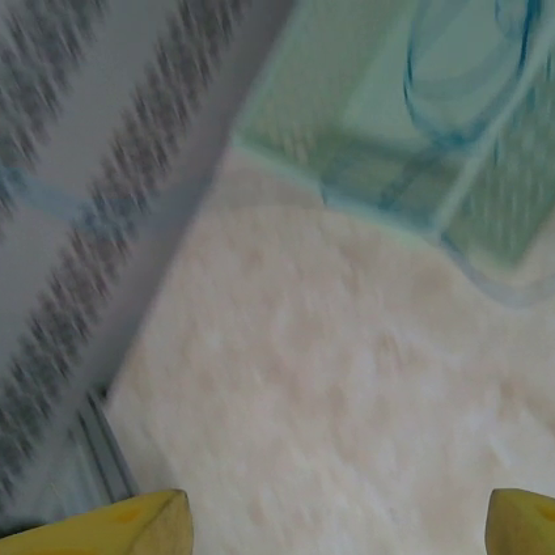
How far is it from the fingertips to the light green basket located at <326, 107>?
That's about 41.7 centimetres.
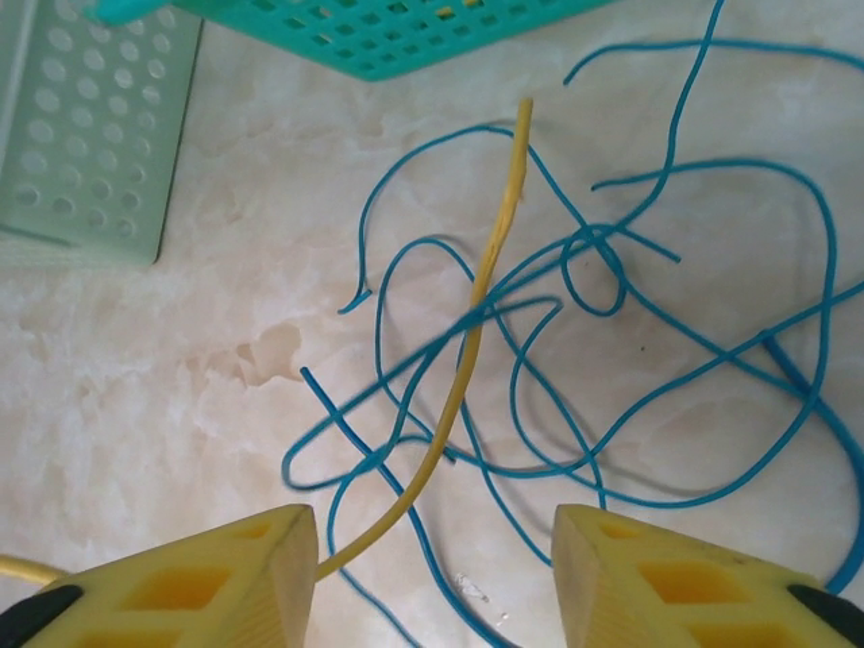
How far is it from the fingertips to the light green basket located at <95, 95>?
That's about 27.0 centimetres.
